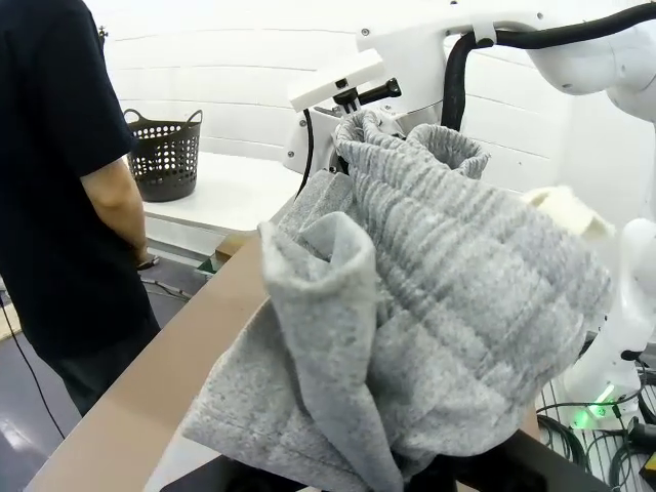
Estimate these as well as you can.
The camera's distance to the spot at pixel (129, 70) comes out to 6.0 feet.
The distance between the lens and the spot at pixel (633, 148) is 4.4 feet.
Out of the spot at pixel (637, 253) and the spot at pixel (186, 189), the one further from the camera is the spot at pixel (186, 189).
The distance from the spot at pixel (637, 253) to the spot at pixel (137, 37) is 8.0 feet.
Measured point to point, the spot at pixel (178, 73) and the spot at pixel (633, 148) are 8.0 feet apart.
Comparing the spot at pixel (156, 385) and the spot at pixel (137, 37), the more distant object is the spot at pixel (137, 37).
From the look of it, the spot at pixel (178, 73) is 5.8 feet from the camera.
